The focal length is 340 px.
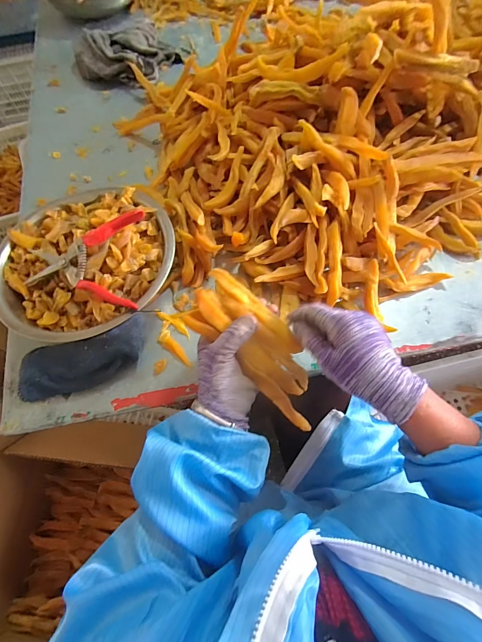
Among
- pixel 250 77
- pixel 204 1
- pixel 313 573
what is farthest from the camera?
pixel 204 1

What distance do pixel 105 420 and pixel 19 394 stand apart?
45.4cm

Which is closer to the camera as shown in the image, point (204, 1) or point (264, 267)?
point (264, 267)

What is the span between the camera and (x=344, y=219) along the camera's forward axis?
1.623ft

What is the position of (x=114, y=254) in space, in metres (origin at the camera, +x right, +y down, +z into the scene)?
(-0.174, -0.091, 0.471)

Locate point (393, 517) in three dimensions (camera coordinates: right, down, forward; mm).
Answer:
(142, 183, 312)

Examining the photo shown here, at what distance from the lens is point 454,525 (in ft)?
0.825

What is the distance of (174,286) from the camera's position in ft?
1.739

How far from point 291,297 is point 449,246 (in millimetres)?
265

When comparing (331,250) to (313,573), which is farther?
(331,250)

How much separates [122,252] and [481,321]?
51.8 cm

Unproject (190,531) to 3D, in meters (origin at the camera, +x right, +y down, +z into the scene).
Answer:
(-0.049, 0.206, 0.327)

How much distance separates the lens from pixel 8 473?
0.664 metres

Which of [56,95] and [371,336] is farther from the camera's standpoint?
[56,95]

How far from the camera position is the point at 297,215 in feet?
1.554

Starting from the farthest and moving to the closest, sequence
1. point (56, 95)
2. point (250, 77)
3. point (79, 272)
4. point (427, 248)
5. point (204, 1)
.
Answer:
1. point (204, 1)
2. point (56, 95)
3. point (250, 77)
4. point (427, 248)
5. point (79, 272)

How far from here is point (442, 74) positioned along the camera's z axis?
18.83 inches

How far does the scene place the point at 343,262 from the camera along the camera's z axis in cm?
48.7

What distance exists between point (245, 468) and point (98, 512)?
54.4 centimetres

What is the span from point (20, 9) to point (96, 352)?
2282 millimetres

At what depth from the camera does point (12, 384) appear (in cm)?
48.2

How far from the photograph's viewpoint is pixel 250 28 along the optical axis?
82.2cm

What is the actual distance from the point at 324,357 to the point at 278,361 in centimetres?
7.1
